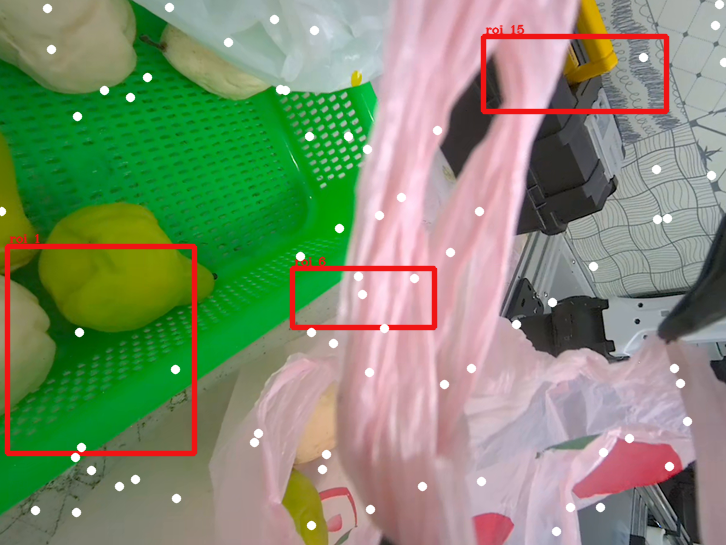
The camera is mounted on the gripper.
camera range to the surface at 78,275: 24.6 centimeters.
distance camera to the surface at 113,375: 23.3 centimeters.
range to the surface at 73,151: 29.6 centimeters.
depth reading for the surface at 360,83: 32.2 centimeters.
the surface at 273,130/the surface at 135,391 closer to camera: The surface at 135,391.
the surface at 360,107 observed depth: 34.8 centimeters.
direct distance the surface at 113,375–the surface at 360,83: 24.3 centimeters.
